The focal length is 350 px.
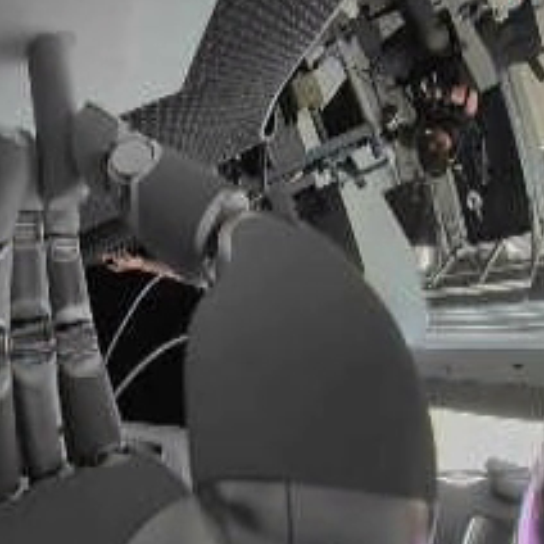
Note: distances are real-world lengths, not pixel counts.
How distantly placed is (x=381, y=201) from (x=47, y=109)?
373.2cm

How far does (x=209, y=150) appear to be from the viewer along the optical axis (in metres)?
0.489

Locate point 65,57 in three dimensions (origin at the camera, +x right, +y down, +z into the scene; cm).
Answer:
(-7.3, -6.7, 10.5)

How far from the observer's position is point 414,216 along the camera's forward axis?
3485mm

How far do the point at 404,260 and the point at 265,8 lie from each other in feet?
12.997

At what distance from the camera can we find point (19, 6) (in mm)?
78

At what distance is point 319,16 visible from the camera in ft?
0.847

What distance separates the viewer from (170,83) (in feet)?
0.718

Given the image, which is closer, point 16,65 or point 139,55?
point 16,65

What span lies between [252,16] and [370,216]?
3585 mm

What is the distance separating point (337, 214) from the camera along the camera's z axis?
1.422m

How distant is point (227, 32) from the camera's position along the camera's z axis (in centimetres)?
21.1

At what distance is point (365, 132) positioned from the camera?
131.4cm

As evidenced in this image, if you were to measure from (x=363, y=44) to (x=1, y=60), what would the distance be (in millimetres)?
2938

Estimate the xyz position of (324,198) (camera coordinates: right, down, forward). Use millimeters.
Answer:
(218, -230, 1423)

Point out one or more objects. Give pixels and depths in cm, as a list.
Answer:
- grey cylinder (55, 96): 9.8 cm
